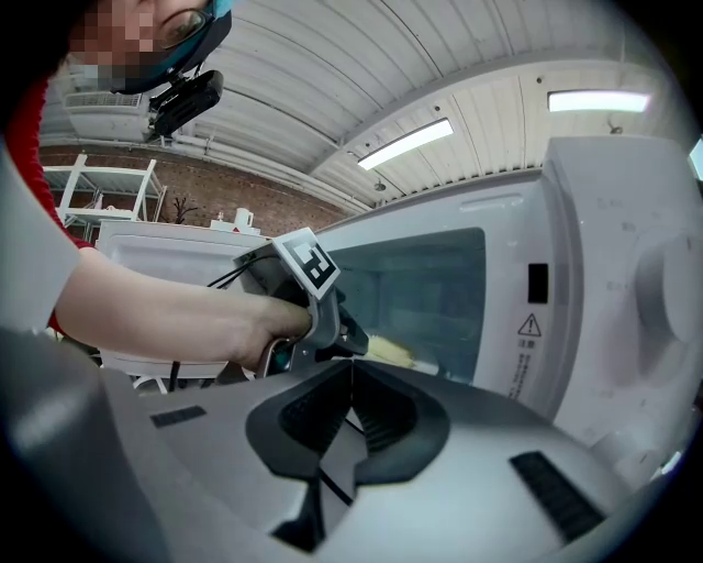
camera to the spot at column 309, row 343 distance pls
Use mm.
138 mm.

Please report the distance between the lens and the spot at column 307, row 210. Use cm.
242.1 cm.

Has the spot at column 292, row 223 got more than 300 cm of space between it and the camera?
No.

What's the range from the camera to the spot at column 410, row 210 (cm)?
11.8 cm.

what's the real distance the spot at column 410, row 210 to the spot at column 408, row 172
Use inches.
104.5 in.

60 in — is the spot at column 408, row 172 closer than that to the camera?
No.

